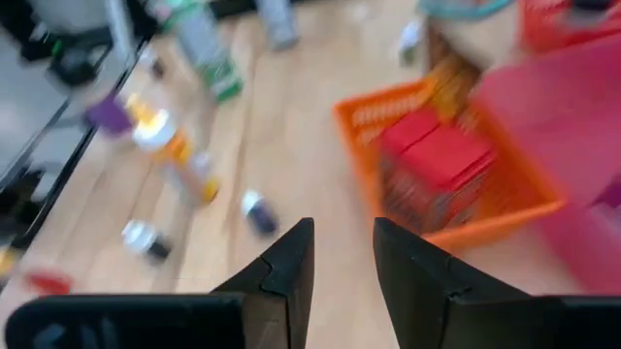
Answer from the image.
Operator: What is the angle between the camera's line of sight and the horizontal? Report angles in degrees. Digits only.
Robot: 49
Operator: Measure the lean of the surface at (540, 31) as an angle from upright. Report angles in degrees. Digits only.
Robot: 10
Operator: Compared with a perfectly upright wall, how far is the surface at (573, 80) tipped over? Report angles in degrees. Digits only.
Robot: 2
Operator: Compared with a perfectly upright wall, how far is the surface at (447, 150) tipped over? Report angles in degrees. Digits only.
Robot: 89
